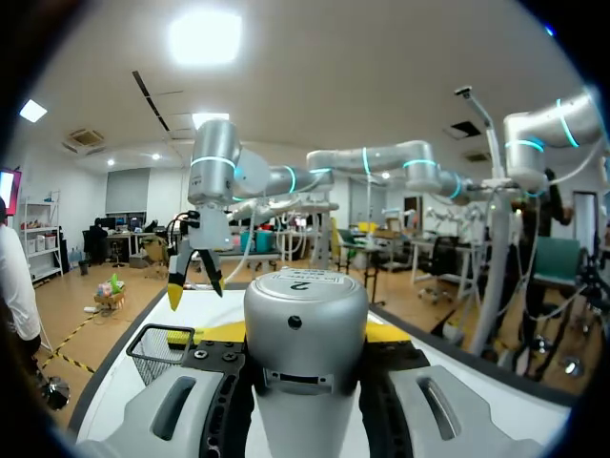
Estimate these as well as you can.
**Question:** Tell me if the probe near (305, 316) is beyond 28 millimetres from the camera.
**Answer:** yes

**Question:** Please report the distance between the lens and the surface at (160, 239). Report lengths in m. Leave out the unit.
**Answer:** 2.820

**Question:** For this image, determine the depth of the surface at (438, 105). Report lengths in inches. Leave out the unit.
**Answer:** 72.6

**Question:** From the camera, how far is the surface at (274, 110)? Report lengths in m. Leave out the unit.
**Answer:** 2.513

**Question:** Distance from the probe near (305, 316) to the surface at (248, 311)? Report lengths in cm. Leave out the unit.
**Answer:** 2.5

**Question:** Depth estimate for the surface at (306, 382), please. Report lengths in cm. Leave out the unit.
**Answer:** 6.3

